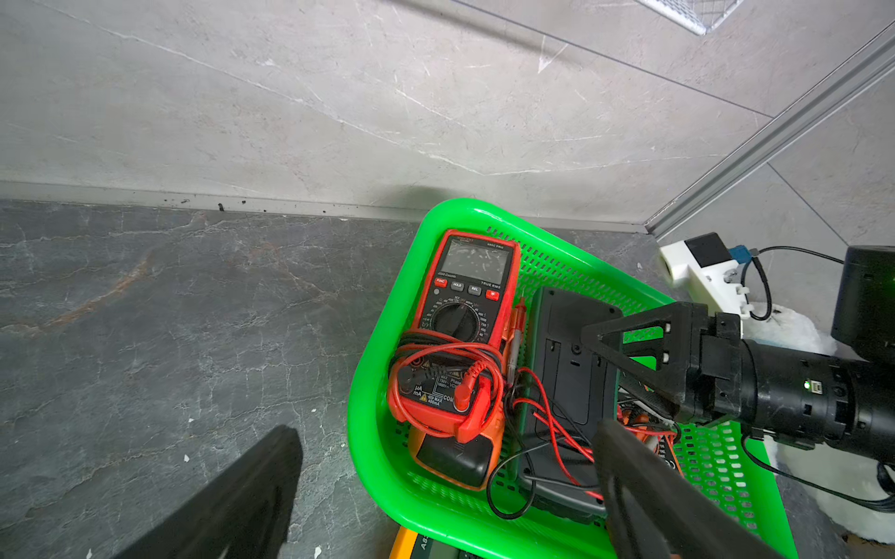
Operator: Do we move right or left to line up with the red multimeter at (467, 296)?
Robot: right
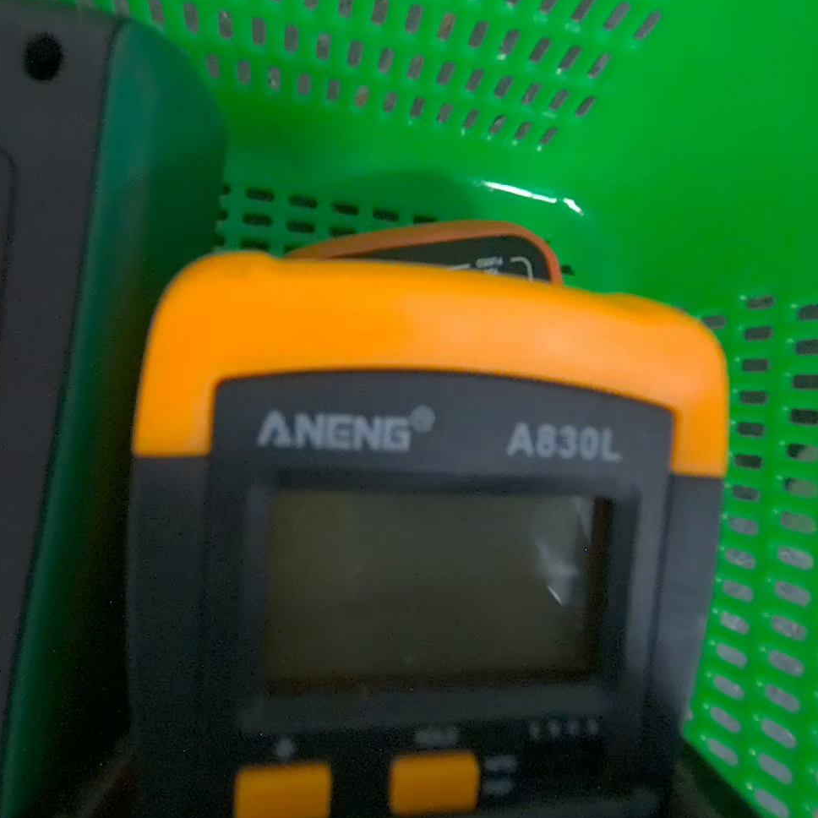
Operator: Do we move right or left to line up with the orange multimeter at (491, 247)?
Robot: right
